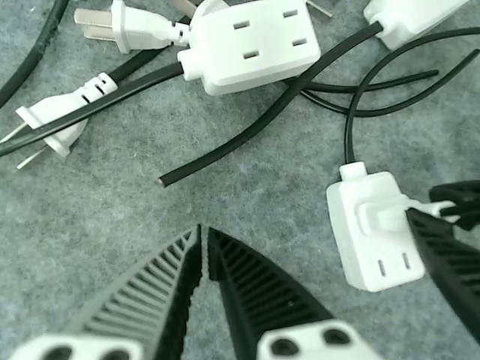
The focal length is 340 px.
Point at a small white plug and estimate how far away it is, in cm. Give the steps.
Location: (367, 204)
Opposite edges: (352, 286), (396, 182)
Size in the image = √((396 - 352)² + (286 - 182)²) = 113 px
True size ≈ 5.1 cm
Depth = focal length × true size / size in the image = 340 × 5.1 / 113 = 15.3 cm
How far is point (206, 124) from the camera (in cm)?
16.2
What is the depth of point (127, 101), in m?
0.157
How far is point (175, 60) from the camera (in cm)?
16.4
